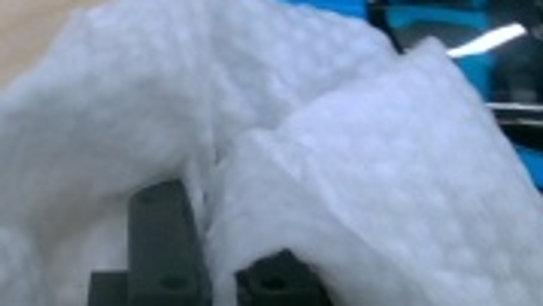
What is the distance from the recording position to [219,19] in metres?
0.086

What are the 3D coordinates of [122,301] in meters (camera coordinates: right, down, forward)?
(-0.016, 0.016, 0.069)

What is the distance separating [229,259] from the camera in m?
0.074

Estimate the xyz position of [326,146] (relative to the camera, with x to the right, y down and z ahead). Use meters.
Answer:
(0.006, -0.001, 0.083)

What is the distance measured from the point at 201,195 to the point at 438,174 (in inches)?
1.10

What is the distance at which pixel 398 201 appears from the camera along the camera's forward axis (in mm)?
82

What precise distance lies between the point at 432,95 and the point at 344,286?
27 mm

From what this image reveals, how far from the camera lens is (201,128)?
0.270 ft

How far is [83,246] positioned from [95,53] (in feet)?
0.080

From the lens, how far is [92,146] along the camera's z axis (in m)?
0.077

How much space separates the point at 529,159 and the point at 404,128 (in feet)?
0.118

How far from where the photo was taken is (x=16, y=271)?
7.3cm

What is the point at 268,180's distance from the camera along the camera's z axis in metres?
0.079

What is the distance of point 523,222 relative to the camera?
8.3 cm

